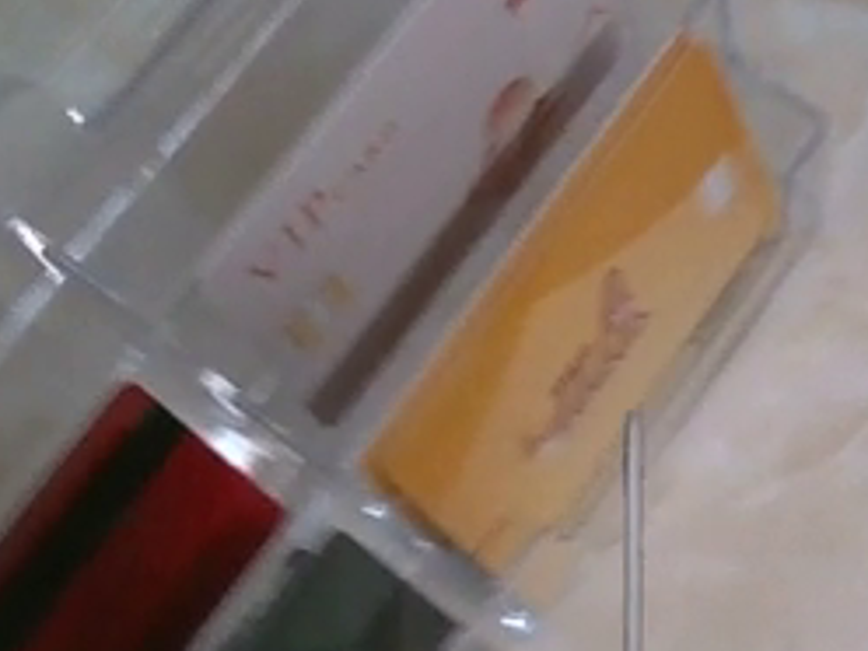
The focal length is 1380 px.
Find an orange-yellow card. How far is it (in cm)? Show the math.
Location: (495, 446)
Edges: (438, 528), (736, 104)
Apparent span = √((736 - 438)² + (528 - 104)²) = 518 px
Physical span ≈ 8.6 cm
Depth = focal length · physical span / apparent span = 1380 · 8.6 / 518 = 22.9 cm
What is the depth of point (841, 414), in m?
0.25
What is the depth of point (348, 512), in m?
0.20
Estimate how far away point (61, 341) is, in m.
0.25
